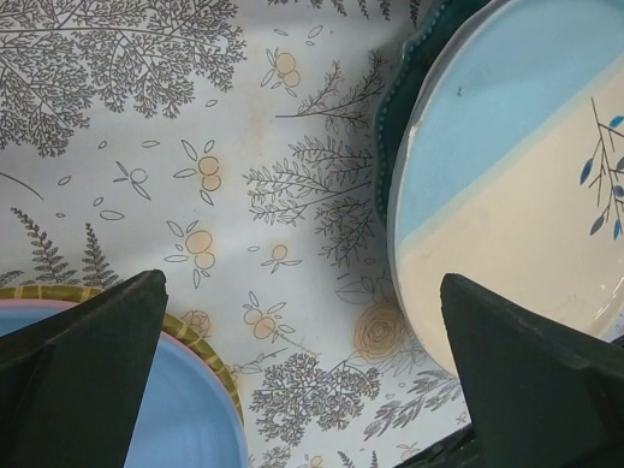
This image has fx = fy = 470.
depth from camera for the point at (x=182, y=351)
Give it in inches.
Answer:
7.3
I need to know: is the point at (x=316, y=288) over 4 in from the camera?
Answer:
Yep
Quick one: depth of the point at (x=313, y=403), in inches?
Answer:
11.0
